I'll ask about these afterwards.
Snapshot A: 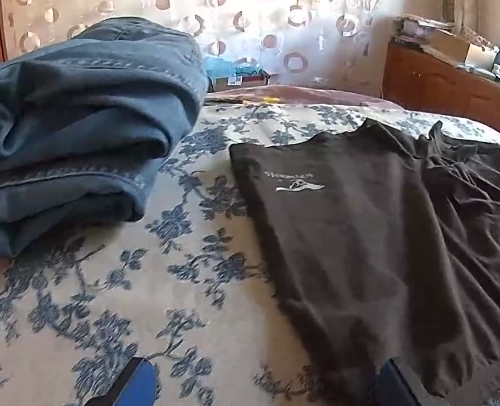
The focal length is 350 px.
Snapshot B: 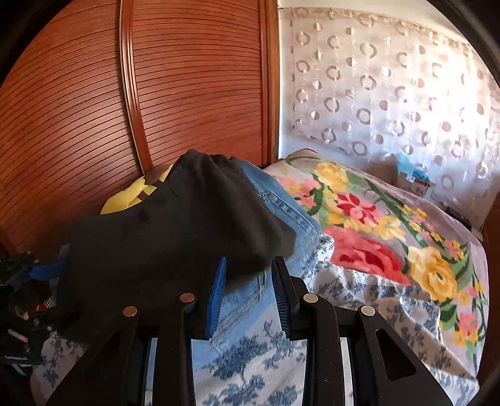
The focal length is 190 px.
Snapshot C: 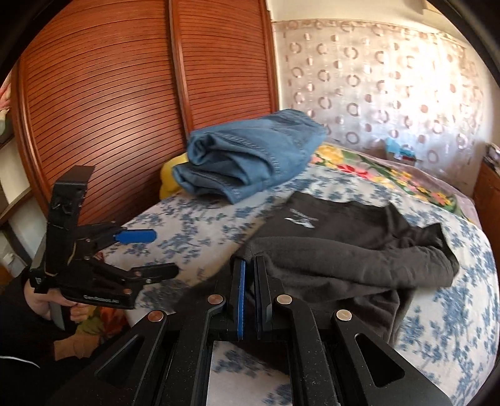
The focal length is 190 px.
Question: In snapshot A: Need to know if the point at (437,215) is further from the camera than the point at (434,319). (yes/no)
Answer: yes

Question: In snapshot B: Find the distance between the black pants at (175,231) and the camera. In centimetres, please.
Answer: roughly 13.6 cm

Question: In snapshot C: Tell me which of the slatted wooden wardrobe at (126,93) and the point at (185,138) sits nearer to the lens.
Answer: the slatted wooden wardrobe at (126,93)

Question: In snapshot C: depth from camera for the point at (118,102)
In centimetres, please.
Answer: roughly 52.8 cm

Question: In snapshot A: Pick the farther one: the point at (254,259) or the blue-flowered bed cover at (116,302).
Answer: the point at (254,259)

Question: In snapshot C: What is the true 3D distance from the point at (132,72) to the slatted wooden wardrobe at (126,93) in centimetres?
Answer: roughly 9.8 cm

